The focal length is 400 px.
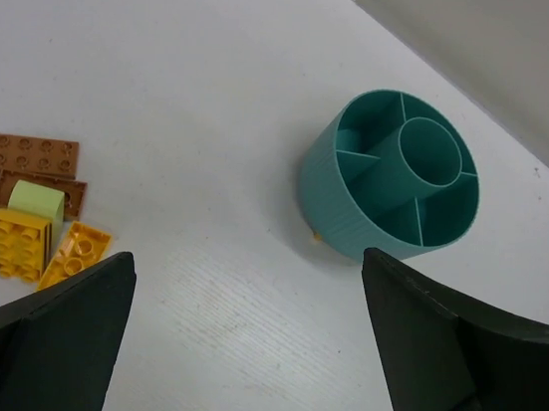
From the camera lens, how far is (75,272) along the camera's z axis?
0.291 meters

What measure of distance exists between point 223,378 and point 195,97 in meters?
0.266

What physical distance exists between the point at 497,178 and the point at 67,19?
534mm

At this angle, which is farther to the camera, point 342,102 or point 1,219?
point 342,102

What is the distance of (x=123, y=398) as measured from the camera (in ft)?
0.946

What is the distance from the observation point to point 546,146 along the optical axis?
1.930 ft

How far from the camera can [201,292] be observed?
336 mm

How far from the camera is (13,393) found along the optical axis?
0.075 metres

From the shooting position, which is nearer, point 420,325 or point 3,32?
point 420,325

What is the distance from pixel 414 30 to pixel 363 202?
1.131 ft

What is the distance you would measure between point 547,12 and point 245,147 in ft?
1.303

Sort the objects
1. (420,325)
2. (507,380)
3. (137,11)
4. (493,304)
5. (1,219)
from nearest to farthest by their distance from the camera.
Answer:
(507,380)
(420,325)
(1,219)
(137,11)
(493,304)

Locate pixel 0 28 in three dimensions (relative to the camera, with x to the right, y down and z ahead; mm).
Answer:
(-250, -162, 348)

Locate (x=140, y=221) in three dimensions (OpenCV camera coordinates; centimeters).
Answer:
(-11.6, 1.4, 33.7)

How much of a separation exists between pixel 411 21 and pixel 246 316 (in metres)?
0.477

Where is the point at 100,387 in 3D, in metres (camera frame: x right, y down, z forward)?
(-0.052, 0.054, 0.114)

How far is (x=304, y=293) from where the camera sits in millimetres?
369

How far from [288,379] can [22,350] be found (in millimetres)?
293

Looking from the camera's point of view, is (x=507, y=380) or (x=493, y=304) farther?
(x=493, y=304)

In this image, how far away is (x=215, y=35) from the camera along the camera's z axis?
0.432 metres

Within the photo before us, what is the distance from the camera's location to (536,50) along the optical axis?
1.662 feet

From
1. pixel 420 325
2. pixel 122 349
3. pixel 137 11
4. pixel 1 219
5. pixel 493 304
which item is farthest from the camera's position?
pixel 493 304

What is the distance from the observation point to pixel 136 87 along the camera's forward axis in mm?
376
